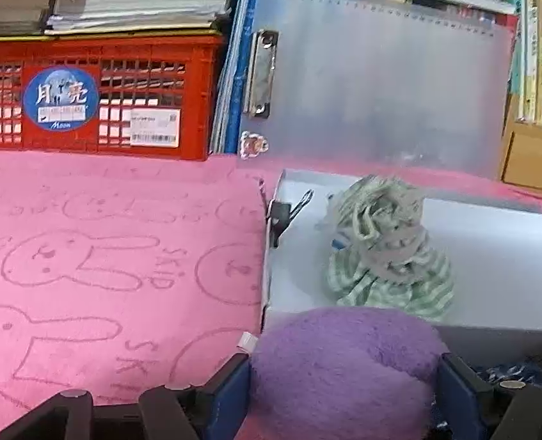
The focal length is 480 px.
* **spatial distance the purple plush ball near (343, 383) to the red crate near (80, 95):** 52 cm
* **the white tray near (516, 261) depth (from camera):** 35 cm
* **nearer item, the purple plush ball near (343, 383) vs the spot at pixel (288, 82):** The purple plush ball near (343, 383)
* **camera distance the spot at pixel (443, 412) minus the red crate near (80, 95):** -41 cm
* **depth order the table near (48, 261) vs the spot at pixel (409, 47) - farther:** The spot at pixel (409, 47)
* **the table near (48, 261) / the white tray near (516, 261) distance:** 35 cm
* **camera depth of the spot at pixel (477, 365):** 21 cm
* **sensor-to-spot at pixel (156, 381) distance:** 20 cm
